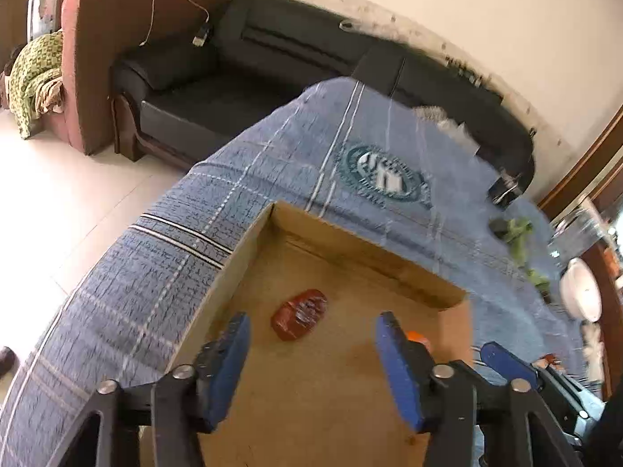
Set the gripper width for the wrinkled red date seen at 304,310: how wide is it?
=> 2.6cm
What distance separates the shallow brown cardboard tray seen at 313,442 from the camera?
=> 15.0cm
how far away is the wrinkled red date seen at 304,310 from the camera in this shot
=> 18.7cm
